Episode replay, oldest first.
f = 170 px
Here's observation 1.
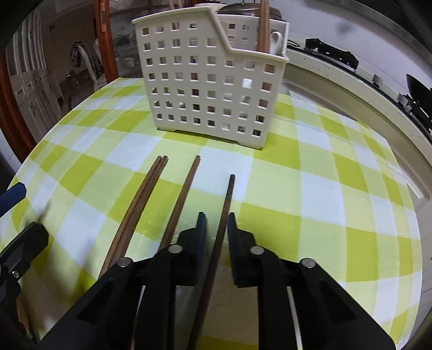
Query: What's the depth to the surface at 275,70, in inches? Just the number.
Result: 4.4
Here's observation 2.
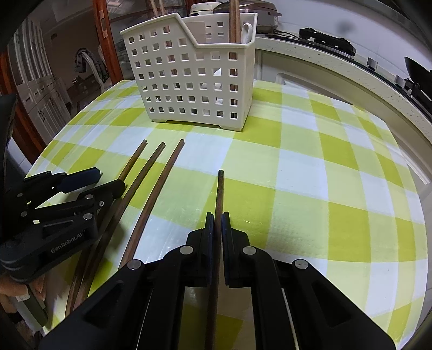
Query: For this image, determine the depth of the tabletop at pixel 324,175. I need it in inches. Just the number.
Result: 6.1
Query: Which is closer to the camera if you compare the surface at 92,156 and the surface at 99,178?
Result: surface at 99,178
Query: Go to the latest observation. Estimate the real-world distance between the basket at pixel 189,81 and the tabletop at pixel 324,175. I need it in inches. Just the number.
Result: 7.1
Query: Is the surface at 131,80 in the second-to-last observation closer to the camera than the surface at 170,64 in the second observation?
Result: No.
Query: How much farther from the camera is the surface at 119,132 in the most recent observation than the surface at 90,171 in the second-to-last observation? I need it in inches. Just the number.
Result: 2.5
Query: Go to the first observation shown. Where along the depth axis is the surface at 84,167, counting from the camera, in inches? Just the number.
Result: 6.5
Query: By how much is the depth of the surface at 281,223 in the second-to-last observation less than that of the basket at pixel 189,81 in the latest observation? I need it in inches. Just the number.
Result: 1.1
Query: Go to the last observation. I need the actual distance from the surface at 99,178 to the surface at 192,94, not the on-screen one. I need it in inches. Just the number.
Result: 6.0
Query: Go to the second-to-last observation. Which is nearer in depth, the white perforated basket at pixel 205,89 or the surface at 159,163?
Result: white perforated basket at pixel 205,89
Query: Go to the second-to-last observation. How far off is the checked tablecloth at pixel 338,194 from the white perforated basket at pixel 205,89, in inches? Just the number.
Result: 7.1
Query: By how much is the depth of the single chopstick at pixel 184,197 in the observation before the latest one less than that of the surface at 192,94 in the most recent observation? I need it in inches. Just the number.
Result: 1.2
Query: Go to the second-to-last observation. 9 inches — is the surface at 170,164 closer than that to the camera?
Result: Yes.
